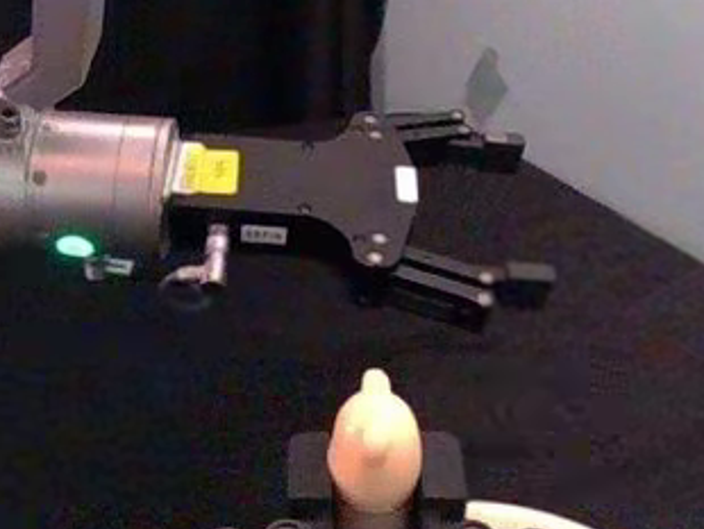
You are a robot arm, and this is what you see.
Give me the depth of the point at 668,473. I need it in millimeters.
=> 413 millimeters
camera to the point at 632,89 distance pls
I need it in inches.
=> 25.1 inches
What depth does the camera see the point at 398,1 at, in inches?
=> 36.7 inches
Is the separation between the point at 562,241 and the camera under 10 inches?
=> no
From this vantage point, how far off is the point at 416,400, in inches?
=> 18.0 inches
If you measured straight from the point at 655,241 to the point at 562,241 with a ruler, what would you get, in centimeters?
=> 6.4 centimeters
